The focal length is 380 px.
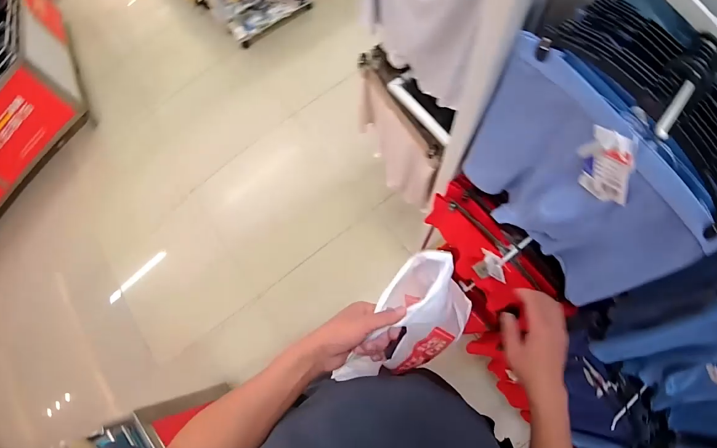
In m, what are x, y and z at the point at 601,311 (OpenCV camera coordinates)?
(0.437, 0.158, 0.564)

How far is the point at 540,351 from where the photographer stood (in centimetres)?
40.7

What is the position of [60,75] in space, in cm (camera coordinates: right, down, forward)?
(-152.3, -76.5, 139.1)

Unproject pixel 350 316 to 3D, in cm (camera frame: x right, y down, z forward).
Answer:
(-0.9, 11.5, 46.0)

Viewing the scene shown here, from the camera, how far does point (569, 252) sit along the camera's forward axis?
19.52 inches

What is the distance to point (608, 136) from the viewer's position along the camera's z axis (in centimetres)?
30.8

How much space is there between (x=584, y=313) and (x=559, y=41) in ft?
1.590

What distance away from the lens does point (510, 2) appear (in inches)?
11.19

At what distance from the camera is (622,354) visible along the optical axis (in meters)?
0.512

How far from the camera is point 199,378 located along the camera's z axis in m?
1.631

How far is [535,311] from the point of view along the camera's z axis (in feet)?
1.450

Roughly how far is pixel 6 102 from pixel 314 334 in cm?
193.9

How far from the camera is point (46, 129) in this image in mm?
1479

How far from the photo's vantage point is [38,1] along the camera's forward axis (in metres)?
1.390
